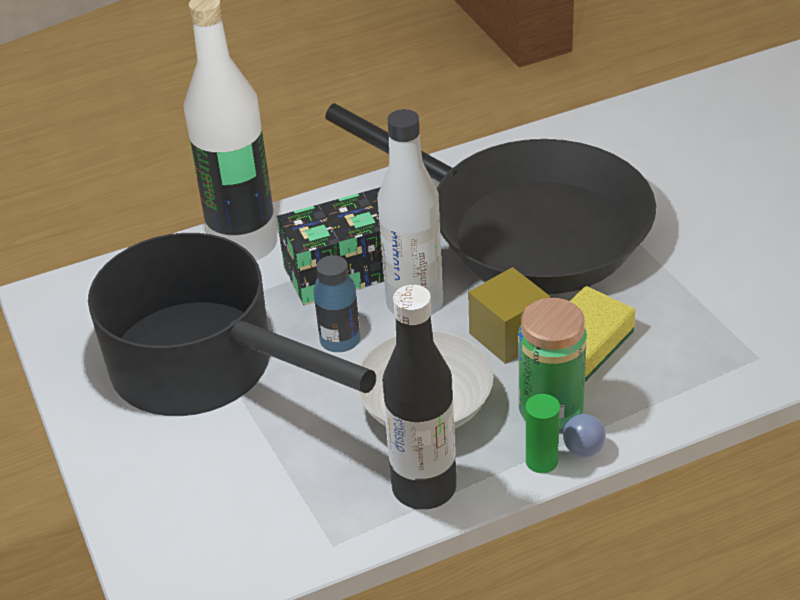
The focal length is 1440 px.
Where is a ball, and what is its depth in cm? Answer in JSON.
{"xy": [584, 435], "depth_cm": 131.5}
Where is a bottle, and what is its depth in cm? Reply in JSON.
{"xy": [409, 215], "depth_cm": 140.3}
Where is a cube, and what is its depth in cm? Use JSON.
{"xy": [501, 312], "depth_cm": 141.1}
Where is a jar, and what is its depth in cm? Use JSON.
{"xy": [553, 355], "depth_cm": 129.8}
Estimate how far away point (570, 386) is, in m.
1.328
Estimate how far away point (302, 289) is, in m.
1.505
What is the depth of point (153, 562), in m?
1.278
